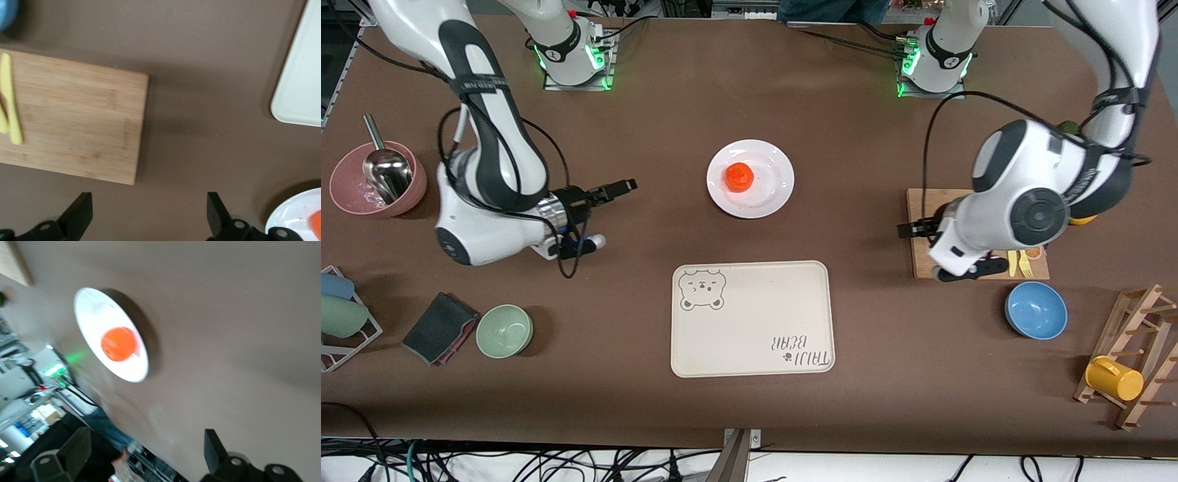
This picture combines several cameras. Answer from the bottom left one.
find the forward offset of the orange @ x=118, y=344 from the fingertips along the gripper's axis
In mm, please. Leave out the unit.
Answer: 226
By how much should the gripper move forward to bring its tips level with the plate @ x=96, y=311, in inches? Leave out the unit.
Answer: 11.0
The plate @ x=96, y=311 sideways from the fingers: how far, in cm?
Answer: left by 13.1
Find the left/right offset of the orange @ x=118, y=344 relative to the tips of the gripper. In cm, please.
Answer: left by 7.0
